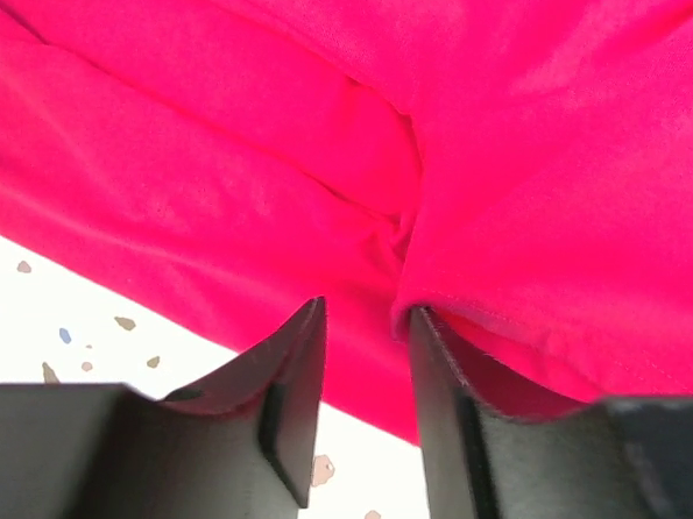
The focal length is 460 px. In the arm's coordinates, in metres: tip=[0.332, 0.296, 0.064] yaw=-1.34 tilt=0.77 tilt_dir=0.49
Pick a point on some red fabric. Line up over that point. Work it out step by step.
Red fabric: at (494, 148)
Spot straight below the gripper: (393, 283)
Gap right in the picture: about 0.039 m
Gap up in the picture: about 0.053 m
Picture right, in the arm's axes = (cos(yaw), sin(yaw)) = (cos(-1.34), sin(-1.34)) = (0.229, -0.973)
Picture up, in the arm's axes = (-sin(yaw), cos(yaw)) = (0.973, 0.229)
Move = gap right * picture right + gap up * picture up = 0.039 * (0.229, -0.973) + 0.053 * (0.973, 0.229) = (0.060, -0.026) m
Target = tip + move = (0.332, 0.296) + (0.060, -0.026) = (0.392, 0.270) m
Distance to move = sqrt(0.060^2 + (-0.026)^2) = 0.065 m
Already lined up (within 0.02 m)? 0.065 >= 0.02, so no
